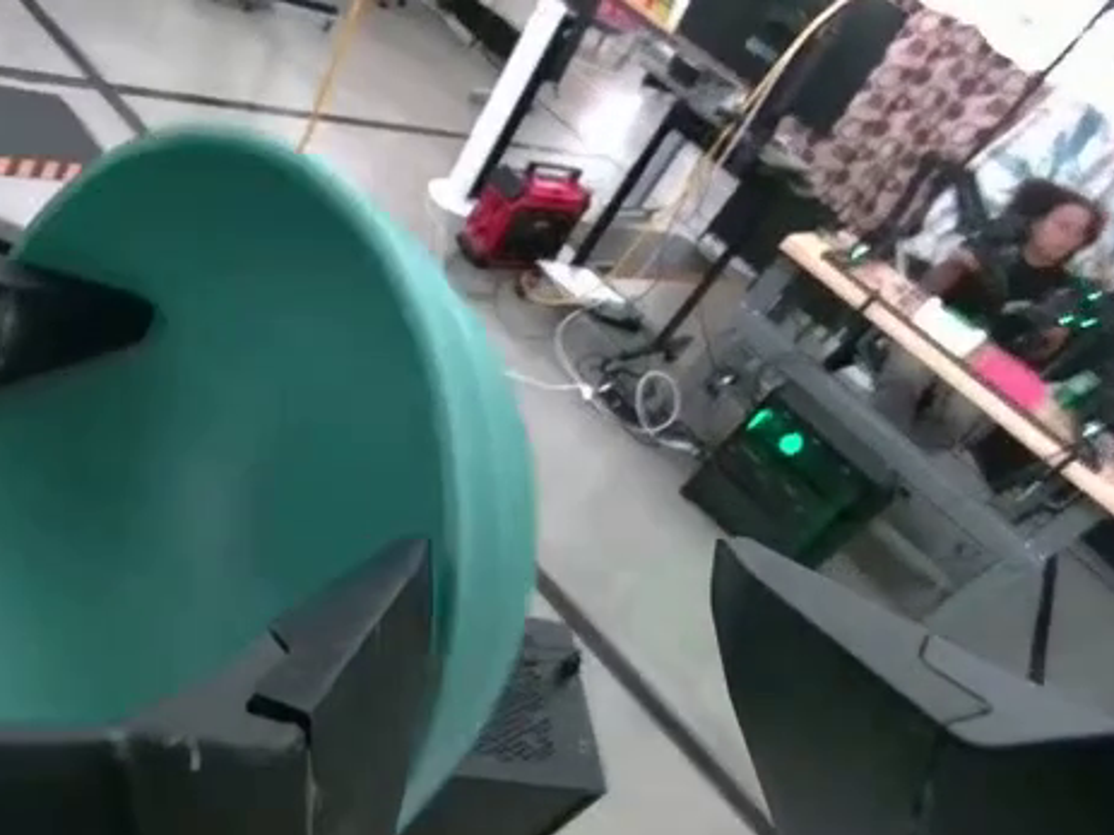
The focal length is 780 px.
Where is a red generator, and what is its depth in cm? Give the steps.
Position in the image: (530, 205)
Edges: (500, 266), (551, 165)
Size in the image = √((551 − 500)² + (266 − 165)²) = 113 px
Physical size ≈ 42.9 cm
Distance = focal length × physical size / size in the image = 780 × 42.9 / 113 = 296.1 cm
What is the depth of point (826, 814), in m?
0.07
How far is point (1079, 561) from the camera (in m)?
3.27
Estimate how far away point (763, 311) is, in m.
2.56
